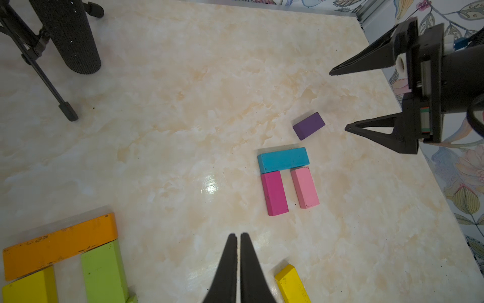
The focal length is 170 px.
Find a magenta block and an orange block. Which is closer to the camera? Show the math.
Magenta block: pixel (274, 194), depth ≈ 26.0 cm
Orange block: pixel (81, 240), depth ≈ 17.9 cm
Compare the depths: 17.9 < 26.0
Answer: orange block
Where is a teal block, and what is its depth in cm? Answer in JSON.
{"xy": [288, 159], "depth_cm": 28.3}
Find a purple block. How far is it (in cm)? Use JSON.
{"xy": [313, 122], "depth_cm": 32.2}
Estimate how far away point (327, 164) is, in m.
0.324
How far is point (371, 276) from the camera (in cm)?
28.9
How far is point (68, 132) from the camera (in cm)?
21.2
